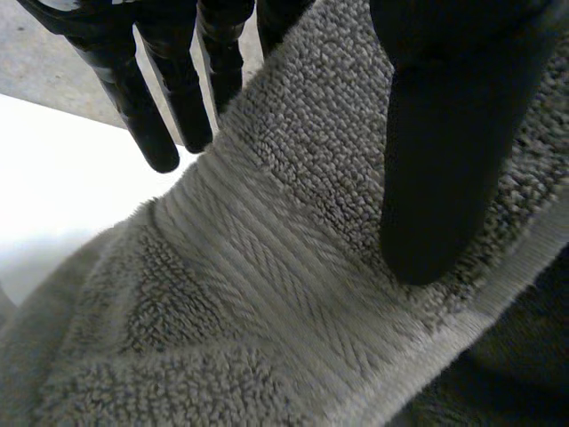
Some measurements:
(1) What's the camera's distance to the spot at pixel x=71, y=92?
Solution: 55.8 cm
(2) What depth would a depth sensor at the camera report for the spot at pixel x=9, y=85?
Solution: 52.6 cm
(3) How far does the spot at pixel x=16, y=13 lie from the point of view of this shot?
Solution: 50.0 cm
